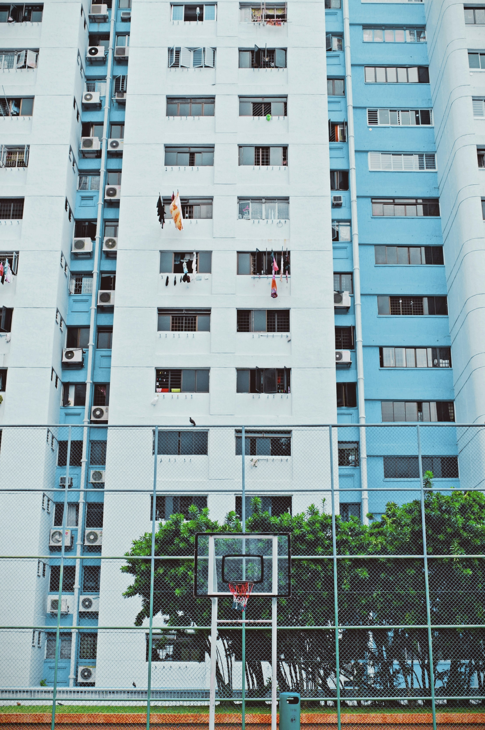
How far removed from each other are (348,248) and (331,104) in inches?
242

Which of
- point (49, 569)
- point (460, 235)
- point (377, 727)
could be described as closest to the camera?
point (377, 727)

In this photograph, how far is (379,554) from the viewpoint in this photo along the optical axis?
1786cm

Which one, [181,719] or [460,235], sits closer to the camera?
[181,719]

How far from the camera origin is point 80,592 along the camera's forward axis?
27611 mm

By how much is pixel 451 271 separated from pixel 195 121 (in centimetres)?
1082

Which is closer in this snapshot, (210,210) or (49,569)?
(49,569)

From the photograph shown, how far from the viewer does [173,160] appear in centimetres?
3129

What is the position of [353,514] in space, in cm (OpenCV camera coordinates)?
(338, 454, 2642)

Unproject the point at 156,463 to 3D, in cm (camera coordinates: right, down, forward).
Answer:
(-175, 200, 1773)

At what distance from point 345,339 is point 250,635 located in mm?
14694

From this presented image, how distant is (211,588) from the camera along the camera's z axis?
16.4 metres

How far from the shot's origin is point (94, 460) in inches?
1175

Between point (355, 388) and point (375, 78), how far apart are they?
42.2 feet

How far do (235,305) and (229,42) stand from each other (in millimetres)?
10529

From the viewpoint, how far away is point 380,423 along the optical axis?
26658 mm

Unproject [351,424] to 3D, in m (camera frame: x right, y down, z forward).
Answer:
(2.54, 1.39, 20.24)

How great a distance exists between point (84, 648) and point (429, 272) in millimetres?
17600

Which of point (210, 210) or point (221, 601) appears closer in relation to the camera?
point (221, 601)

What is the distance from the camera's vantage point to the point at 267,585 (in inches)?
663

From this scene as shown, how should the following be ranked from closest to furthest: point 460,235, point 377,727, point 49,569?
1. point 377,727
2. point 49,569
3. point 460,235

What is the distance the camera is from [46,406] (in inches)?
1135

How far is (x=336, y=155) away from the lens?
33236 millimetres
